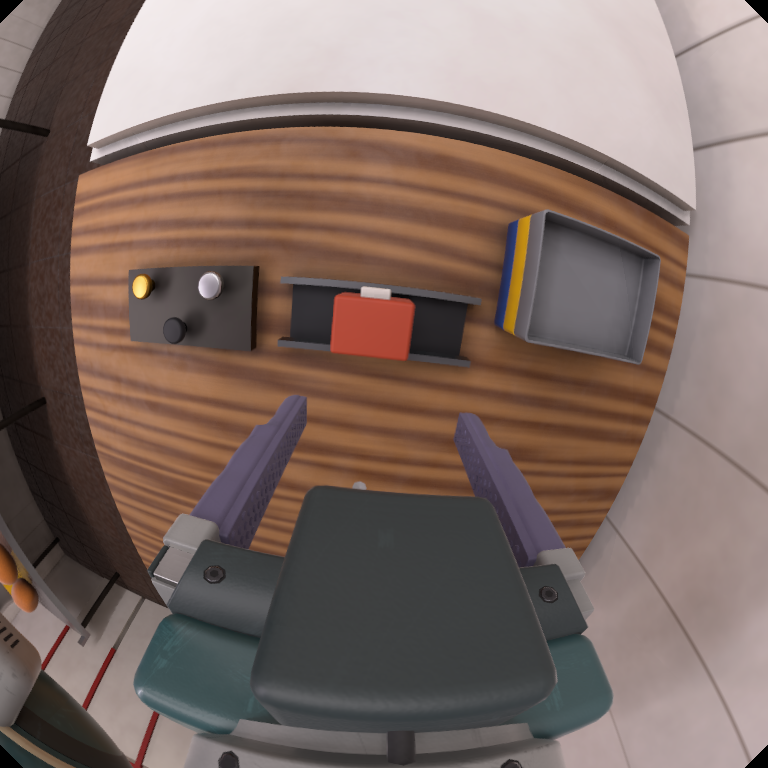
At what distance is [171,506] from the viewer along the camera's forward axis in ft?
1.679

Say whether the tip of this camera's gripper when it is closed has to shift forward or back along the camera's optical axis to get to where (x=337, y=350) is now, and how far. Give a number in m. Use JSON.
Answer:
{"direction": "forward", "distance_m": 0.149}

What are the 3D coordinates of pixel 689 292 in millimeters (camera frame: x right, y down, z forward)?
(627, -188, 416)

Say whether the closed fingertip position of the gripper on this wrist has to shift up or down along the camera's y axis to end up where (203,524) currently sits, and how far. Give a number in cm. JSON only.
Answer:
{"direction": "down", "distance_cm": 1.7}

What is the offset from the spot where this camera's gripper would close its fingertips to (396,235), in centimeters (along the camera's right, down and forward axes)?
(1.6, -20.0, 19.1)

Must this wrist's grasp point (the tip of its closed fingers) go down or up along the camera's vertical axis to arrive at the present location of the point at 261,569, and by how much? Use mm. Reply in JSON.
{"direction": "down", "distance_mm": 18}

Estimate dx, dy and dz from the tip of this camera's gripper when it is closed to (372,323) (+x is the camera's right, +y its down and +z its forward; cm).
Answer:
(-1.0, -7.8, 14.0)

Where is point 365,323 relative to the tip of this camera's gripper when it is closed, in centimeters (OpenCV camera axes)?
(-1.7, -7.8, 14.0)

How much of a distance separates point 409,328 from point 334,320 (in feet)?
0.244

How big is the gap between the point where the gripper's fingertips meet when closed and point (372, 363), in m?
0.250

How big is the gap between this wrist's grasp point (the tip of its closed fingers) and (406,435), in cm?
28.7

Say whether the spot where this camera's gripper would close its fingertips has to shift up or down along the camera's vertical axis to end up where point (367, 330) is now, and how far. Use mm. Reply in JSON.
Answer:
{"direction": "up", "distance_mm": 71}

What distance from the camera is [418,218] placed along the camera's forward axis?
35.1 cm

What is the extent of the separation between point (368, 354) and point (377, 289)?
0.216 ft

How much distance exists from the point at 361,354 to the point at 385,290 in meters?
0.069

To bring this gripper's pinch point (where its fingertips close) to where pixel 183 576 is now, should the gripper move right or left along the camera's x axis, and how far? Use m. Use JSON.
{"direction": "left", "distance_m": 0.038}

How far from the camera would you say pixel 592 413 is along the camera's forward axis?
438 mm

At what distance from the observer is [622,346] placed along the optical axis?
328 mm

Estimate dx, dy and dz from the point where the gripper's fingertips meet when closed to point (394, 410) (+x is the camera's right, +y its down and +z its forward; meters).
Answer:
(0.015, 0.018, 0.267)

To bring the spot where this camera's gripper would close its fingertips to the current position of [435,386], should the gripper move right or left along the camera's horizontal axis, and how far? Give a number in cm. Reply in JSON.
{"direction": "right", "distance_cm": 7.0}
